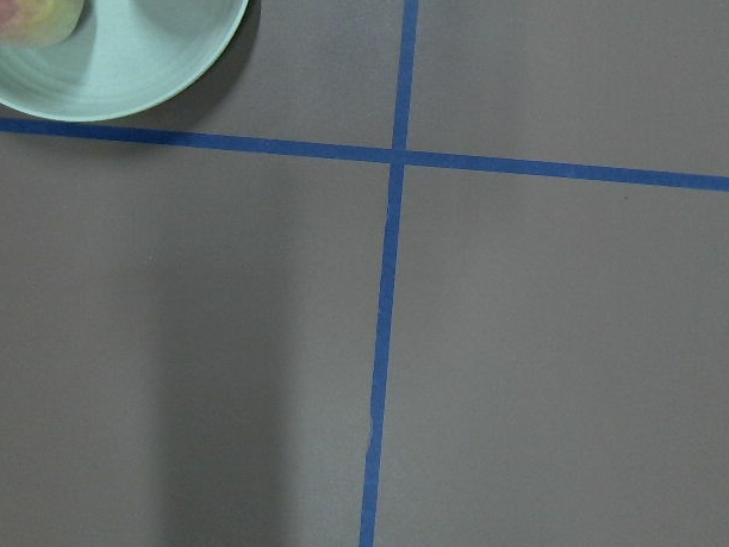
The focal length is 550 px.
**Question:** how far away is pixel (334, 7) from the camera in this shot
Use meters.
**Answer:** 0.385 m

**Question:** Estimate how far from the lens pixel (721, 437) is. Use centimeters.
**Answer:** 39.7 cm

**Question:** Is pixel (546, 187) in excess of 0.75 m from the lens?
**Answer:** no

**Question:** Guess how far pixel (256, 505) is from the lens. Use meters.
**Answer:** 0.391 m

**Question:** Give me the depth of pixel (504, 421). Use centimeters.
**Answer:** 39.3 cm

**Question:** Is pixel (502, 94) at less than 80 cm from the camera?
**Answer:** yes

